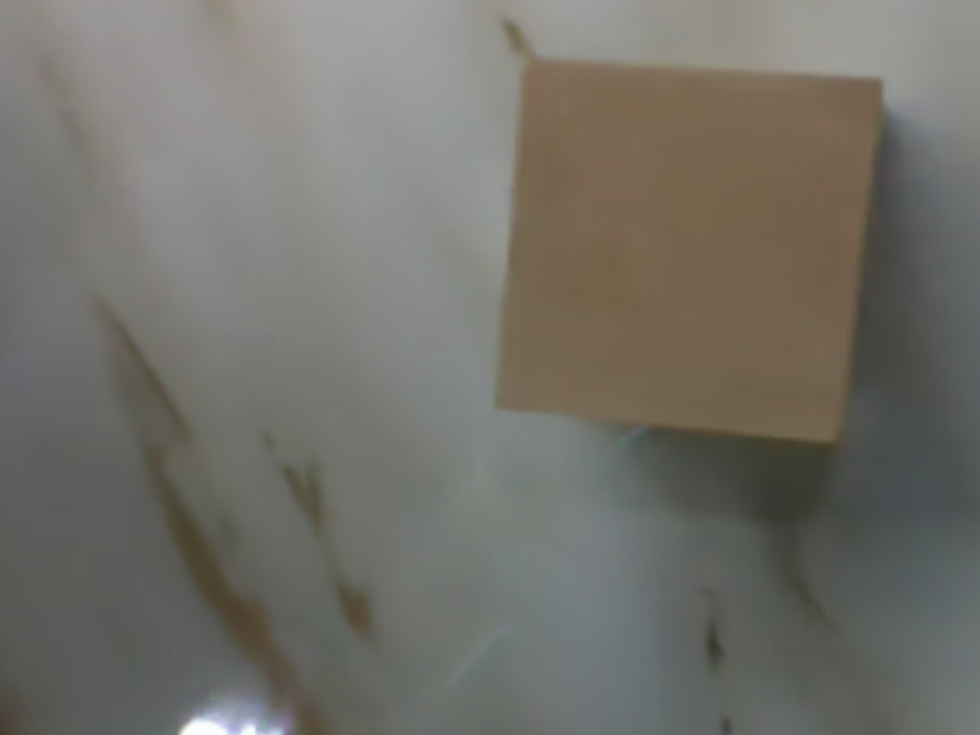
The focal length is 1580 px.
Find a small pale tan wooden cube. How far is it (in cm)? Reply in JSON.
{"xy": [691, 169], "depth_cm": 24.1}
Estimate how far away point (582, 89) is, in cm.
24.2
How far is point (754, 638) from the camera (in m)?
0.322
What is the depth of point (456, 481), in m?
0.328
